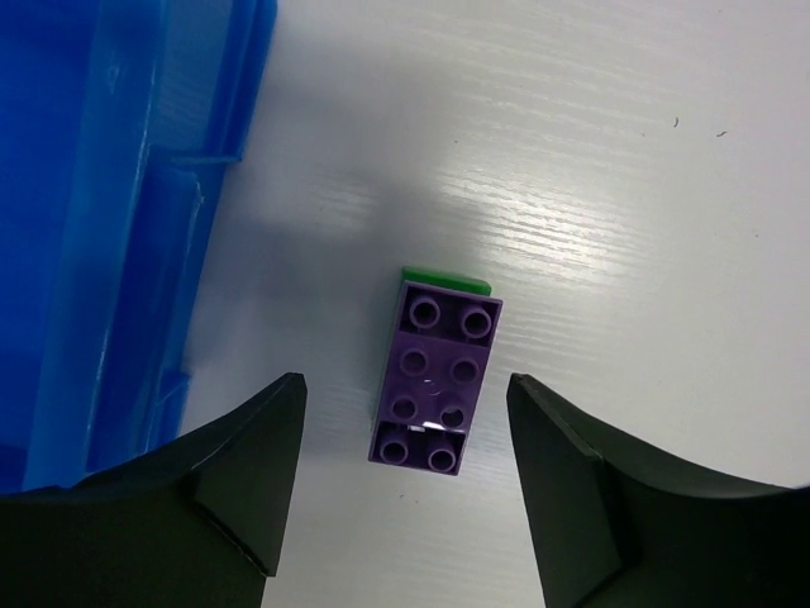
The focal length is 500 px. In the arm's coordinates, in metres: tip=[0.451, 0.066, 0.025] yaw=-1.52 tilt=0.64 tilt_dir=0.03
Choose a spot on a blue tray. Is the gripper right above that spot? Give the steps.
Blue tray: at (128, 95)
Spot straight below the gripper: (404, 374)
Error right in the picture ≈ -0.047 m
Error up in the picture ≈ 0.072 m
Picture right, in the arm's axes = (cos(yaw), sin(yaw)) = (cos(-1.52), sin(-1.52)) = (0.051, -0.999)
Picture up, in the arm's axes = (-sin(yaw), cos(yaw)) = (0.999, 0.051)
Move = error right × picture right + error up × picture up = -0.047 × (0.051, -0.999) + 0.072 × (0.999, 0.051) = (0.070, 0.051) m
New position = tip + move = (0.451, 0.066) + (0.070, 0.051) = (0.521, 0.117) m
Distance to move = √(0.070² + 0.051²) = 0.087 m
Lined up (within 0.02 m)? 0.087 ≥ 0.02, so no
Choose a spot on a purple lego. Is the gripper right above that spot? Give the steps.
Purple lego: at (446, 326)
Spot straight below the gripper: (404, 374)
Error right in the picture ≈ 0.014 m
Error up in the picture ≈ 0.014 m
Picture right, in the arm's axes = (cos(yaw), sin(yaw)) = (cos(-1.52), sin(-1.52)) = (0.051, -0.999)
Picture up, in the arm's axes = (-sin(yaw), cos(yaw)) = (0.999, 0.051)
Move = error right × picture right + error up × picture up = 0.014 × (0.051, -0.999) + 0.014 × (0.999, 0.051) = (0.015, -0.013) m
New position = tip + move = (0.451, 0.066) + (0.015, -0.013) = (0.466, 0.053) m
Distance to move = √(0.015² + (-0.013)²) = 0.01985 m
Lined up (within 0.02 m)? 0.01985 < 0.02, so yes
